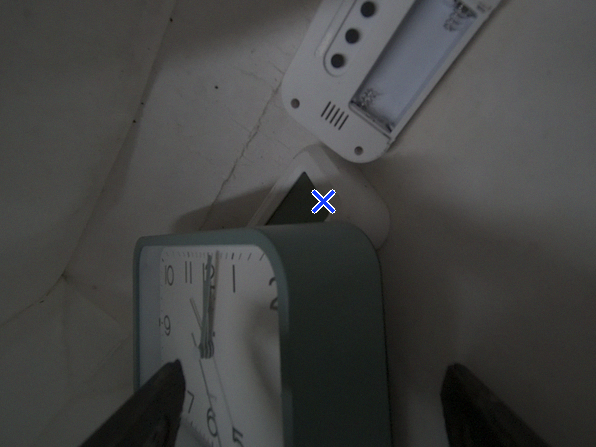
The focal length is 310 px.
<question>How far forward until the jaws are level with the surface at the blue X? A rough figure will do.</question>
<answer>About 0.03m</answer>
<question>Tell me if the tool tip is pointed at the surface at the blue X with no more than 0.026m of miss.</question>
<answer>No</answer>
